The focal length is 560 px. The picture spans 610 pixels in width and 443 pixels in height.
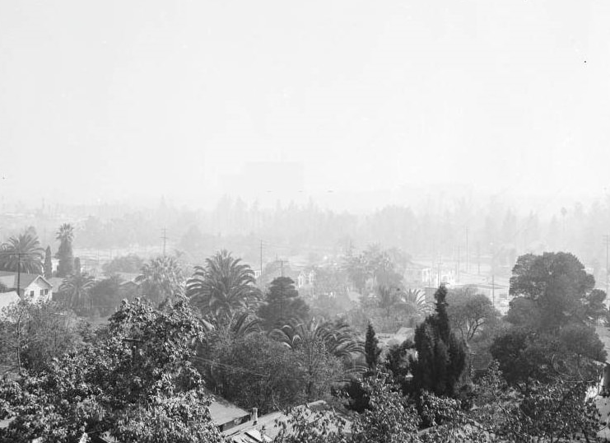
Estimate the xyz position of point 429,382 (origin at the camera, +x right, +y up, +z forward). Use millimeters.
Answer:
(3292, -4286, 15460)

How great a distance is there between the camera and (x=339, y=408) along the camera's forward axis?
54.7 ft

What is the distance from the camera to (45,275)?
4697cm

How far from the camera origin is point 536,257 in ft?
93.0

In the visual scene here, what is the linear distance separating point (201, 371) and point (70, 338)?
555cm

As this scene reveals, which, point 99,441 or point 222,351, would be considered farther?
point 222,351

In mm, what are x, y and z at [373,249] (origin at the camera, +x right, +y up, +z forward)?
(7914, -3203, 66539)

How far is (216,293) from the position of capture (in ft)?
95.1

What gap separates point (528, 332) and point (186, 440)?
15.2 meters

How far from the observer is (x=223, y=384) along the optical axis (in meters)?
18.6

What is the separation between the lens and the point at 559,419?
9180mm

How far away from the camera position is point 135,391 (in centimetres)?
953

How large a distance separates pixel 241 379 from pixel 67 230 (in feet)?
124

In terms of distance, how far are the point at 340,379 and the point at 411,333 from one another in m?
12.8

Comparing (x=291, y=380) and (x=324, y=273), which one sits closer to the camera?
(x=291, y=380)

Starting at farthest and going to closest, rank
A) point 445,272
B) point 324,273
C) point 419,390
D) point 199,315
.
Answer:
point 445,272
point 324,273
point 199,315
point 419,390

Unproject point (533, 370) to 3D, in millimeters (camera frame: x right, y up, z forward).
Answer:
(7267, -4725, 18687)

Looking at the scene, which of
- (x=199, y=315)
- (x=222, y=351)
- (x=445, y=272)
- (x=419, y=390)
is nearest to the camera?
(x=419, y=390)

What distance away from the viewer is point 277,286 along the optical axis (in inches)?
1196

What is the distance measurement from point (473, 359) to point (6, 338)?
1748 centimetres

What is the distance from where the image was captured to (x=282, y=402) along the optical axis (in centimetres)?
1777

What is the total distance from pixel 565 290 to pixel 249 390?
17045mm
